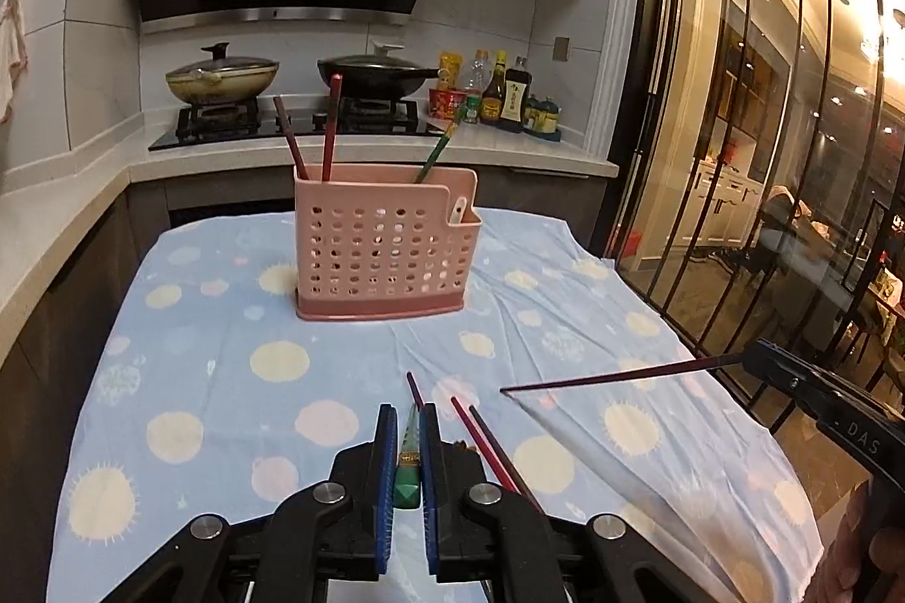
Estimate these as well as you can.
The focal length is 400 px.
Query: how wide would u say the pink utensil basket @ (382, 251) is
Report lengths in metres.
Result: Around 0.179 metres
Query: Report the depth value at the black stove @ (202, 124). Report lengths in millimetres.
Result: Around 867 millimetres
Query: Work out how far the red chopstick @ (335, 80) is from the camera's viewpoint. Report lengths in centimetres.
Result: Around 25.0 centimetres
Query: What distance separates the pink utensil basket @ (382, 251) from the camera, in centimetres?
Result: Around 37.3 centimetres
